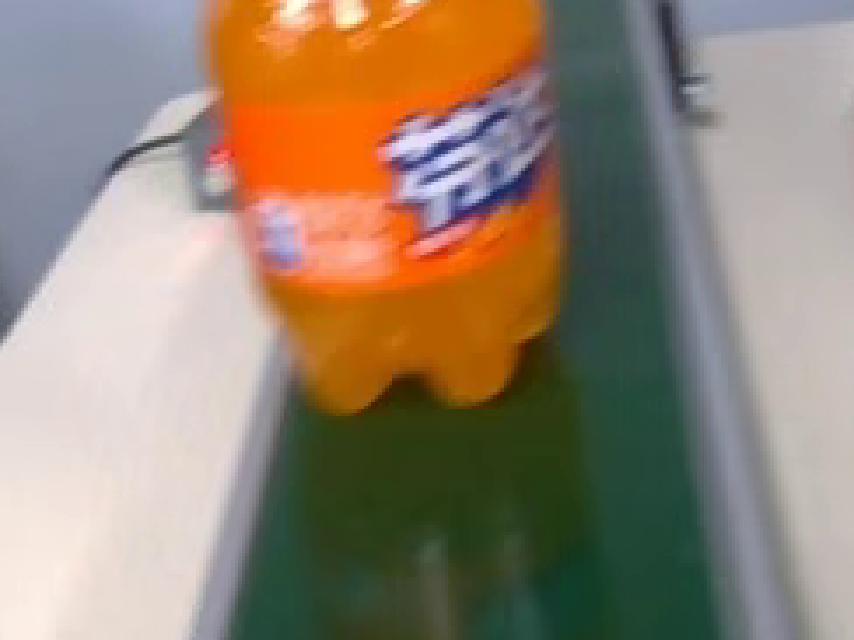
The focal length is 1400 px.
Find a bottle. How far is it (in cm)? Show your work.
Position in the image: (376, 15)
Endpoints: (210, 61), (539, 14)
Apparent size = sqrt((539 - 210)**2 + (61 - 14)**2) = 332 px
Real size ~ 6.3 cm
Distance from the camera = focal length * real size / apparent size = 1400 * 6.3 / 332 = 26.6 cm
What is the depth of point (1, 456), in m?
0.470
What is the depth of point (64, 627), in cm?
37.7
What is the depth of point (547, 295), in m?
0.285
